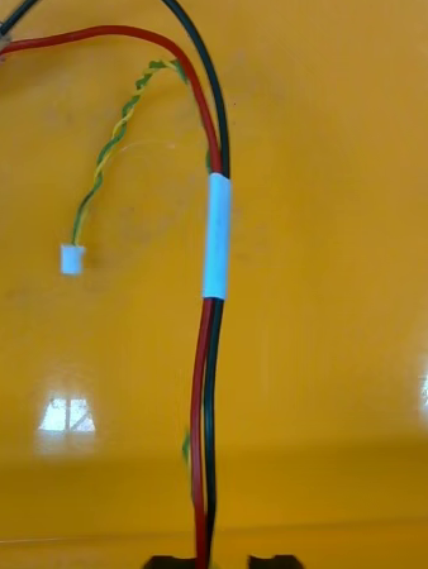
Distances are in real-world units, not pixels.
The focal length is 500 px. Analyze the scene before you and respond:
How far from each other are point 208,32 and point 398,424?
5.32 inches

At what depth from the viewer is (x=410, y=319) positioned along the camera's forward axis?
0.505 ft

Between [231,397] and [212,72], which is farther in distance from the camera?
[231,397]

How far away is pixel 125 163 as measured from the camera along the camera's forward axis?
138 mm

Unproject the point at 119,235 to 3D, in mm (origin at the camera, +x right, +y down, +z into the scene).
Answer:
(-27, -14, 146)

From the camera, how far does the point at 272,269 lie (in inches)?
5.86

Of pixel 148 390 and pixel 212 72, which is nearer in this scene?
pixel 212 72

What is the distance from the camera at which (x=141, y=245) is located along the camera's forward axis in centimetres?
14.7

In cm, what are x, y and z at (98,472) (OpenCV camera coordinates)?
(-4.3, 7.0, 18.0)

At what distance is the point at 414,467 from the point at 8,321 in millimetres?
150

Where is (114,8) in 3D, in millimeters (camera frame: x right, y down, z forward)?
(-24, -66, 125)

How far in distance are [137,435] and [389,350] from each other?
9.1 centimetres

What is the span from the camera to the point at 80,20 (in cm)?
12.6

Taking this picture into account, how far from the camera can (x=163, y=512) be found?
187 millimetres

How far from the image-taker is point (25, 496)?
0.186 m

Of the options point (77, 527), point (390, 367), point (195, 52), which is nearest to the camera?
point (195, 52)

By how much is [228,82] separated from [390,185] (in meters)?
0.051

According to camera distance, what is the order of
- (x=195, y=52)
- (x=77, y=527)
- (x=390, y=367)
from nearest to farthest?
(x=195, y=52) < (x=390, y=367) < (x=77, y=527)

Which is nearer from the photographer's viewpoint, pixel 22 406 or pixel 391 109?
pixel 391 109

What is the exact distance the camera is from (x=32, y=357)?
16.2cm

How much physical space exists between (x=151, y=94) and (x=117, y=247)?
0.139 ft

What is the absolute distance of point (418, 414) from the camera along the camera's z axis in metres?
0.168

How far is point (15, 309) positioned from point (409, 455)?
14.4 cm
